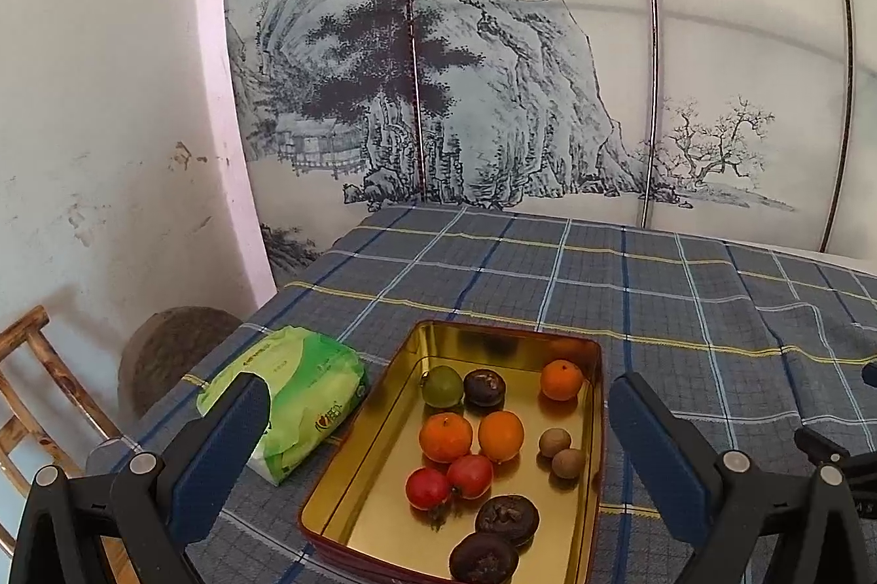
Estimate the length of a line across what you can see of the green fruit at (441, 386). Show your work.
True size: about 3.6 cm
Endpoints: (421, 386), (463, 386)
Apparent size = 463 - 421 = 42 px
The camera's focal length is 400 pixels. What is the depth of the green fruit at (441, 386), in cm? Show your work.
Distance from the camera = focal length * true size / apparent size = 400 * 3.6 / 42 = 34.3 cm
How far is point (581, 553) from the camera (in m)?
0.196
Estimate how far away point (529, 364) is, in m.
0.377
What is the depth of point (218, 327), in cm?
91.8
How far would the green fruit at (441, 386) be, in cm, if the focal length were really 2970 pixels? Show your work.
Distance from the camera = focal length * true size / apparent size = 2970 * 3.6 / 42 = 254.6 cm
